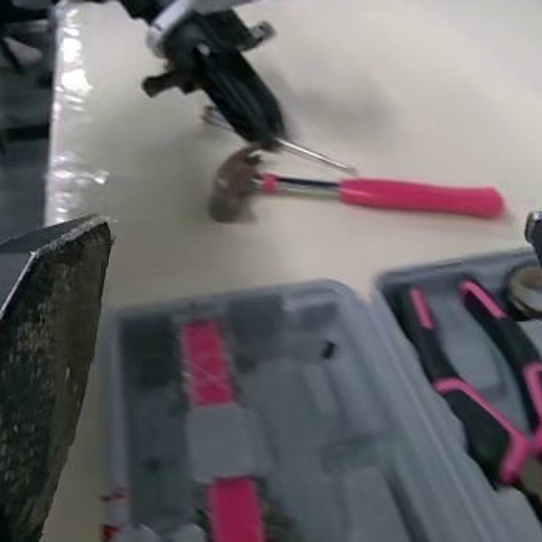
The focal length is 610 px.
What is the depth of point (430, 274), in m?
0.300
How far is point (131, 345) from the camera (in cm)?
26.8
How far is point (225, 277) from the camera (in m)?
0.327
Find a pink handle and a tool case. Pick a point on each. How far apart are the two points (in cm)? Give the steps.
Pink handle: at (375, 193), depth ≈ 37.5 cm
Tool case: at (322, 423), depth ≈ 24.1 cm
Offset across the image ≈ 10.3 cm
Depth offset = 37.5 - 24.1 = 13.4 cm
Total distance = sqrt(offset across the image^2 + depth offset^2) = sqrt(10.3^2 + 13.4^2) = 16.9 cm
